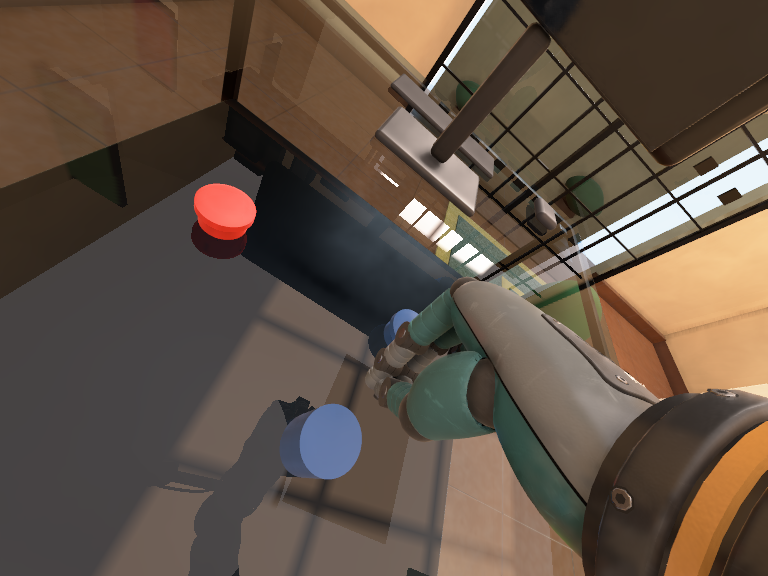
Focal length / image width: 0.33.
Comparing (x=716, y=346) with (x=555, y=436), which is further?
(x=716, y=346)

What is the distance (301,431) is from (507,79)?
59.5cm

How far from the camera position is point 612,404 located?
66mm

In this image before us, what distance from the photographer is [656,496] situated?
4.6cm

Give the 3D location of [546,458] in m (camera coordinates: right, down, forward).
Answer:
(0.037, 0.039, 0.065)

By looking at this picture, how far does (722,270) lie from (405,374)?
4.01m

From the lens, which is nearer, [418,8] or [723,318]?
[418,8]

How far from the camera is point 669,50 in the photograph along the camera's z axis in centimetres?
39.6

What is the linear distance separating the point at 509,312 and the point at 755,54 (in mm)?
619

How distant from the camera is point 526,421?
0.236ft

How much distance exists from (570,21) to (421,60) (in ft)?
7.43

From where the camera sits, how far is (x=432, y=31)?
2.06 metres

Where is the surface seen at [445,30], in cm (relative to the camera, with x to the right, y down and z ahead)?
(44.4, -185.8, 203.5)

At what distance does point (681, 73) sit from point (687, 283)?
356.7cm

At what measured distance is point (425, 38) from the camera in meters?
2.10

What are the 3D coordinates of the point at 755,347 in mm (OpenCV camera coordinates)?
(3521, 564, 2673)

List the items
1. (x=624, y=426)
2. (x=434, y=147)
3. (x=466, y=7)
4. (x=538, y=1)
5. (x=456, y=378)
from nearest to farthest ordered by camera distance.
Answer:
(x=624, y=426) → (x=456, y=378) → (x=538, y=1) → (x=434, y=147) → (x=466, y=7)

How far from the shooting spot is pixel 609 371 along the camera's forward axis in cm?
7.6

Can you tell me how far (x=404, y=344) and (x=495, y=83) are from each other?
53.3 centimetres

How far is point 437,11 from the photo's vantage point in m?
1.98

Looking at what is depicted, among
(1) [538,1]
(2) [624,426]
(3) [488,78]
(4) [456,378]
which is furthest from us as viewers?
(3) [488,78]

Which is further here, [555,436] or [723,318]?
[723,318]

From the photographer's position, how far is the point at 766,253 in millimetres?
2441
